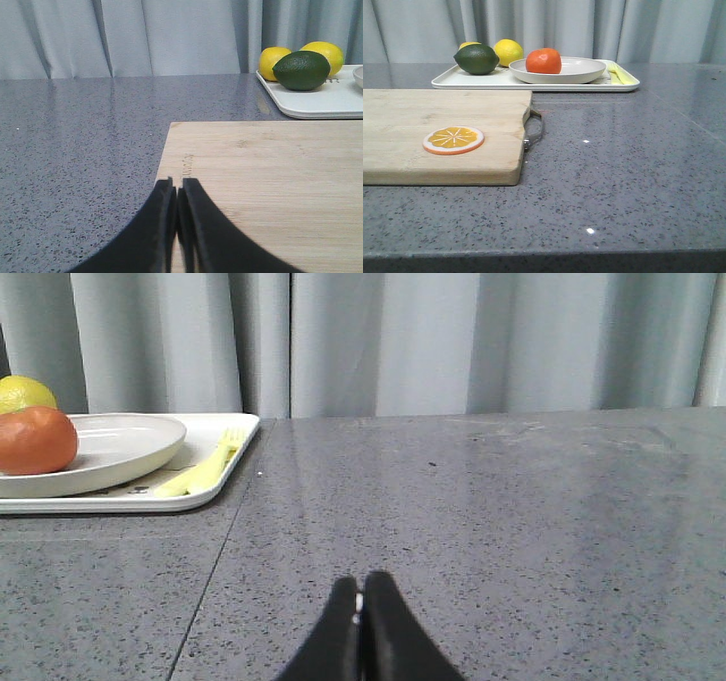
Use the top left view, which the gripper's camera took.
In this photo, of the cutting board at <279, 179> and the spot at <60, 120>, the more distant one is the spot at <60, 120>.
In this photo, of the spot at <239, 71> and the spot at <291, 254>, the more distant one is the spot at <239, 71>.
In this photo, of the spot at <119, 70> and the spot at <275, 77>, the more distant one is the spot at <119, 70>.
